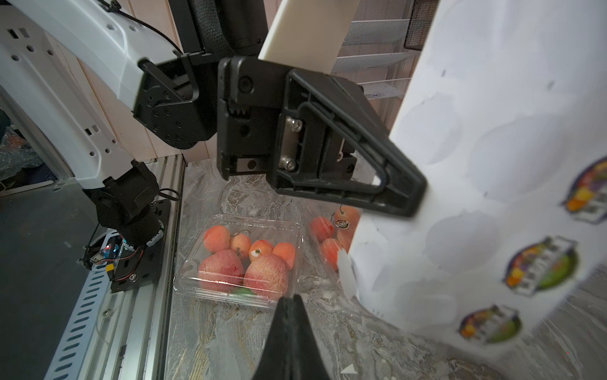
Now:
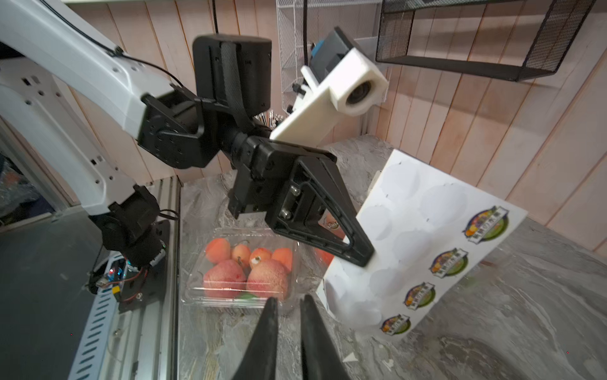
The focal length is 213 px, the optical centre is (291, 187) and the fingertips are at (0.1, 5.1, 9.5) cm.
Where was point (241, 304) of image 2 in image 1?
[236, 300]
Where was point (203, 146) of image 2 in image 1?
[203, 118]
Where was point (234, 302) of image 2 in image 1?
[229, 297]
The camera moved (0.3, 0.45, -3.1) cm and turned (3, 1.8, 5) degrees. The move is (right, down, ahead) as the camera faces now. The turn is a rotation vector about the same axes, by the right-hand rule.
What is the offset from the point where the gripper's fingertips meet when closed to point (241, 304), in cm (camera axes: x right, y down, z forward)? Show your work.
In image 1: (236, 300)
Lens distortion: small
Corrected for the turn = (236, 300) rotated by (-3, -1.8, -5) degrees = (238, 321)
Parallax in y = 321 − 304 = 17 px
Pixels from centre = 321 − 187 = 134 px
Depth = (focal length × move down − pixels from centre × move ahead) / parallax = (213 × 0.45 − 134 × (-3.1)) / 17 = (95.85 − (-415.4)) / 17 = 511.25 / 17 = 30.1 cm
Right of the camera ≈ -7.0 cm
Down from the camera ≈ 15.5 cm
From the fingertips = (right, down, depth) − fingertips = (-7.0, 15.5, 30.1) − (0.1, 5.1, 9.5) = (-7.1, 10.4, 20.6) cm
Between the fingers? no
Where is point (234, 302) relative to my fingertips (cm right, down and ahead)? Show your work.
In image 1: (229, 297)
Lens distortion: small, but non-square pixels can throw off triangulation
Depth ≈ 30.7 cm
Right of the camera ≈ -8.2 cm
Down from the camera ≈ 15.5 cm
From the fingertips = (right, down, depth) − fingertips = (-8.2, 15.5, 30.7) − (0.1, 5.1, 9.5) = (-8.3, 10.4, 21.2) cm
Between the fingers? no
